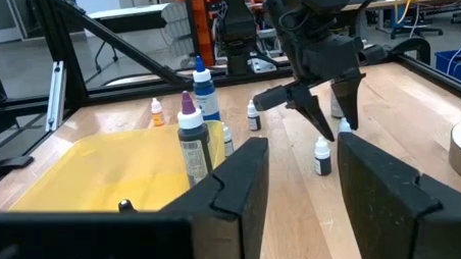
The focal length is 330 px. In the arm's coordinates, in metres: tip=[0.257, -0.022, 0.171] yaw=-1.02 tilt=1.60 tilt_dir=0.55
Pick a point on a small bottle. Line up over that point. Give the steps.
Small bottle: at (323, 154)
Spot straight below the gripper: below the picture
Offset right in the picture ≈ 0.033 m
Offset up in the picture ≈ 0.250 m
Picture right, in the arm's axes = (cos(yaw), sin(yaw)) = (cos(-1.02), sin(-1.02)) = (0.523, -0.852)
Picture up, in the arm's axes = (-sin(yaw), cos(yaw)) = (0.852, 0.523)
Move = offset right · picture right + offset up · picture up = 0.033 · (0.523, -0.852) + 0.250 · (0.852, 0.523) = (0.230, 0.103) m
Goal = tip + move = (0.257, -0.022) + (0.230, 0.103) = (0.487, 0.081) m
Length of the move = √(0.230² + 0.103²) = 0.252 m
Lined up before the move (within 0.02 m)? 0.252 ≥ 0.02, so no
